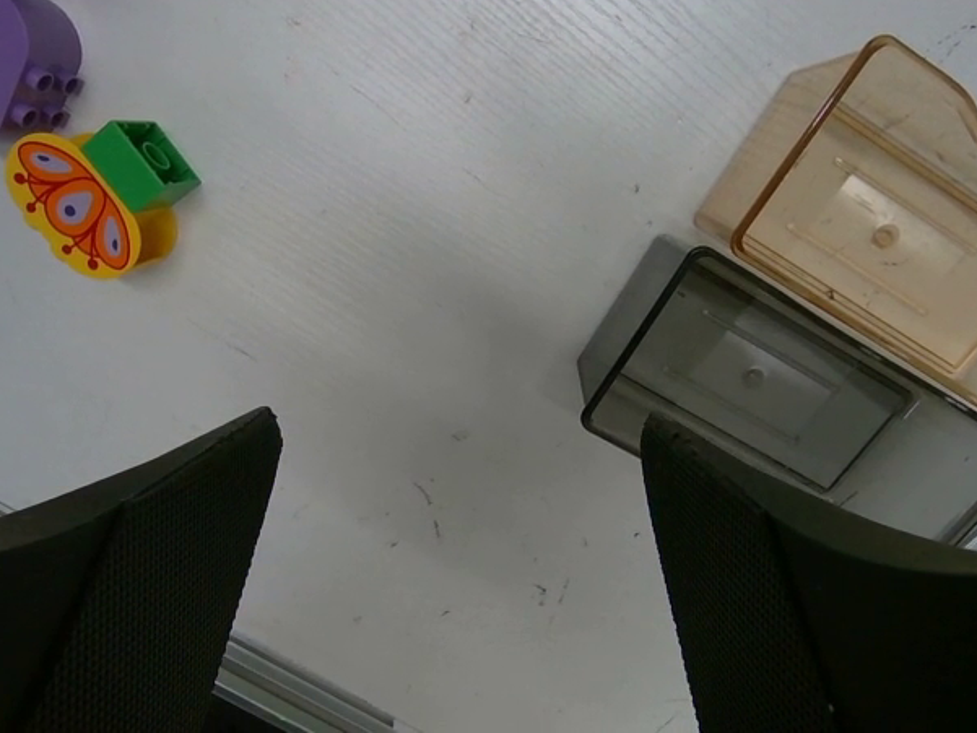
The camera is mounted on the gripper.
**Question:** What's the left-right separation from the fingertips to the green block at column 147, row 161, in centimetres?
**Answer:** About 13.3 cm to the left, I think.

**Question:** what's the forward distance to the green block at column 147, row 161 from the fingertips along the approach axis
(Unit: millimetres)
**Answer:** Close to 142 mm.

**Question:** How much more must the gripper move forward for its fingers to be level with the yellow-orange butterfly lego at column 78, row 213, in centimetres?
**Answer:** Around 12.6 cm to go.

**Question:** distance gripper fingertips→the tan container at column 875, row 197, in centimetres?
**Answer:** Roughly 22.9 cm.

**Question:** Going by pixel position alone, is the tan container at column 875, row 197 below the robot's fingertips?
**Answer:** No.

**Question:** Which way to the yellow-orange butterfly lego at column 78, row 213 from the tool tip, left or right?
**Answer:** Left.

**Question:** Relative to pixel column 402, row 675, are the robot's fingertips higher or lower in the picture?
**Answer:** The robot's fingertips are higher in the picture.

